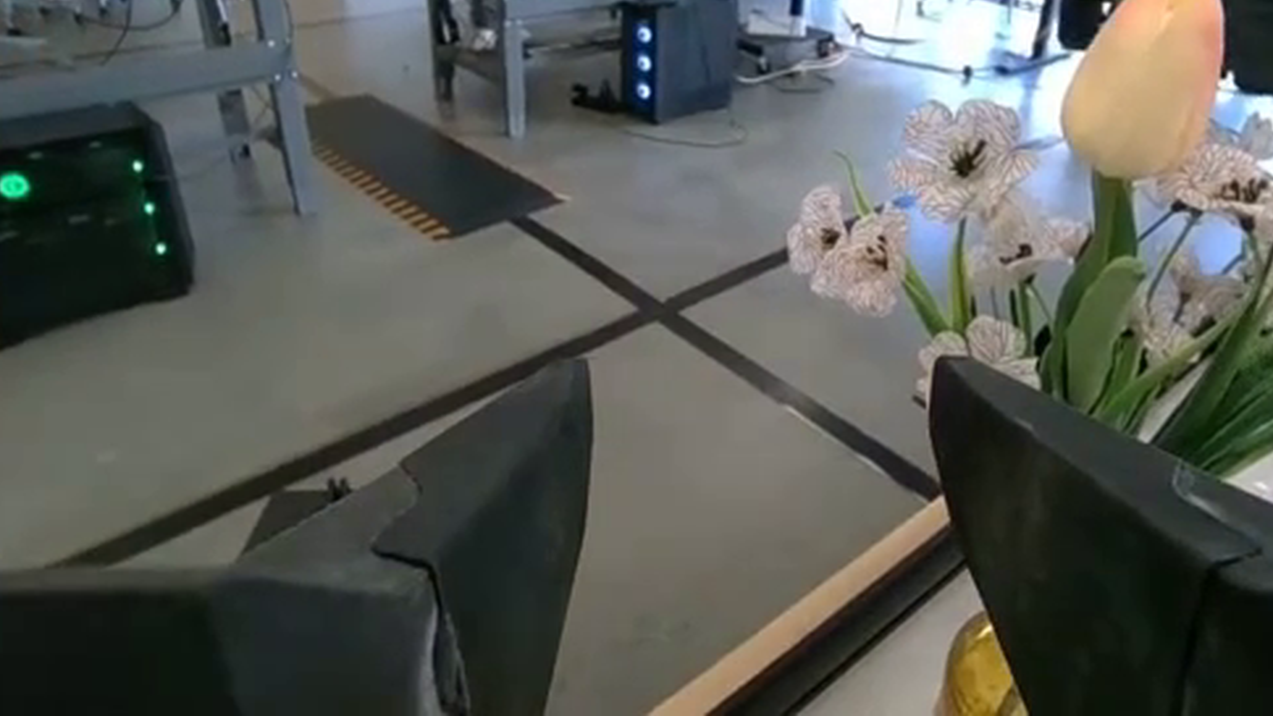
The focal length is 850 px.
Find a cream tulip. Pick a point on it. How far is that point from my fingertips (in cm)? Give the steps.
Where the fingertips would meet: at (762, 400), depth ≈ 11.0 cm
Cream tulip: at (1150, 72), depth ≈ 19.2 cm
Ahead = object depth - fingertip depth = 19.2 - 11.0 = 8.2 cm
Right of the fingertips ≈ 9.6 cm
Down from the fingertips ≈ -6.0 cm
Distance = √(ahead² + right² + down²) = √(8.2² + 9.6² + (-6.0)²) = 14.0 cm
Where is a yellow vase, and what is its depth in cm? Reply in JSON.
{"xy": [969, 675], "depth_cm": 36.3}
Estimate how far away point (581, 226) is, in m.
2.676
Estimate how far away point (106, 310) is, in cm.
222.3
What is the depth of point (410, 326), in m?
2.178
